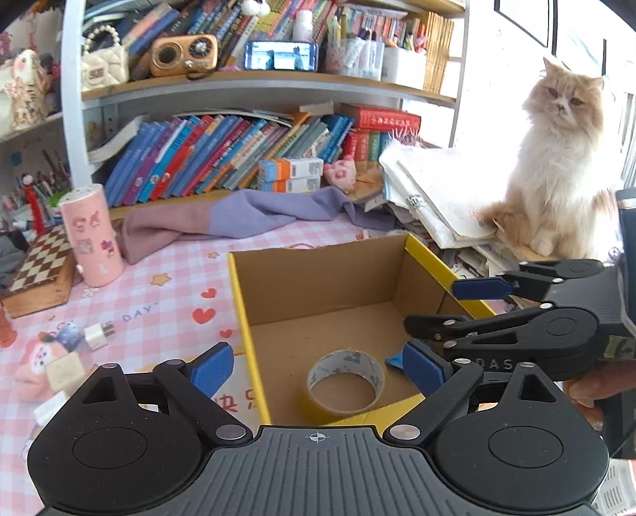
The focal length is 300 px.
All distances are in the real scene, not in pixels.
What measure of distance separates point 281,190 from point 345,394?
0.496 metres

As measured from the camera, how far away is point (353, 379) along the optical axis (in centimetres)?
32.7

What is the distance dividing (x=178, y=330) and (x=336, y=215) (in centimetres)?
44.5

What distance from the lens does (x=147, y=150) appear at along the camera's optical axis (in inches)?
21.32

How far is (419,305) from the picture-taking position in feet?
1.246

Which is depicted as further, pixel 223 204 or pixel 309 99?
pixel 309 99

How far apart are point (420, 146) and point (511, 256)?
1.453 ft

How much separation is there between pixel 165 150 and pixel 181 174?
0.069 metres

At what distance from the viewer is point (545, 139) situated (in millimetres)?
317

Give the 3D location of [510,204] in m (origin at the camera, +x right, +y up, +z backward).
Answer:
(0.377, 0.138, -0.486)

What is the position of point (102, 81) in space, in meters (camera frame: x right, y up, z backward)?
(-0.418, 0.372, -0.362)

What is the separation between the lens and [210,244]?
0.543 meters

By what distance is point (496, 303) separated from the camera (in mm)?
458

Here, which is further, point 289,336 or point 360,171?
point 360,171

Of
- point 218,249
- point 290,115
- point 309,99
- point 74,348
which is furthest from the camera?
point 309,99

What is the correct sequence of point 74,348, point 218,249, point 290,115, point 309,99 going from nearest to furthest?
point 74,348 → point 218,249 → point 290,115 → point 309,99

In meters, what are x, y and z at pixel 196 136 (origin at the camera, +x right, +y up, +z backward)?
(-0.274, 0.309, -0.572)

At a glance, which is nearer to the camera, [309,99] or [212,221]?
[212,221]

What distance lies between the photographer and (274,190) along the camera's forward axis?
658mm

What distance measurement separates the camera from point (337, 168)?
68.0cm

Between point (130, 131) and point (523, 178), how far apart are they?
2.473ft

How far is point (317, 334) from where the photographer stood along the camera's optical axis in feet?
1.254

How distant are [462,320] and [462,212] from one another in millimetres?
462
